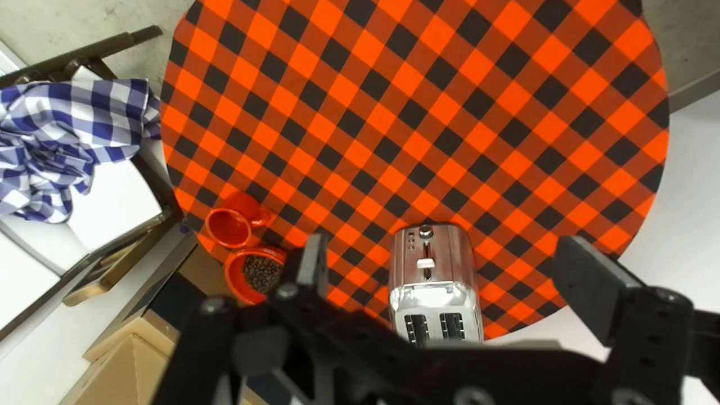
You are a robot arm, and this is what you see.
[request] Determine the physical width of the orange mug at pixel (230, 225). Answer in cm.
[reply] 11.4 cm
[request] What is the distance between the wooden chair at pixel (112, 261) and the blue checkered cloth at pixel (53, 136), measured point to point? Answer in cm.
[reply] 38.2 cm
